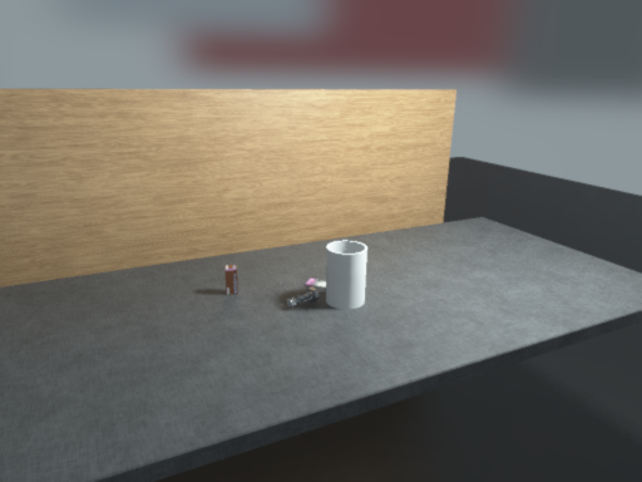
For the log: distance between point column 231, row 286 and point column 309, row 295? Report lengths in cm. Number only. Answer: 16
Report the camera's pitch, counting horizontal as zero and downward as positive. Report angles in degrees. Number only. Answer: 19
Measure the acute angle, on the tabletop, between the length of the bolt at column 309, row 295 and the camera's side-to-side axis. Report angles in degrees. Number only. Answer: 43
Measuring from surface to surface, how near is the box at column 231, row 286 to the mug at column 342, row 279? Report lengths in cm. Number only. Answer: 17
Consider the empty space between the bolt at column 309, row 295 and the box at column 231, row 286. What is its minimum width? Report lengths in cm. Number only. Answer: 12
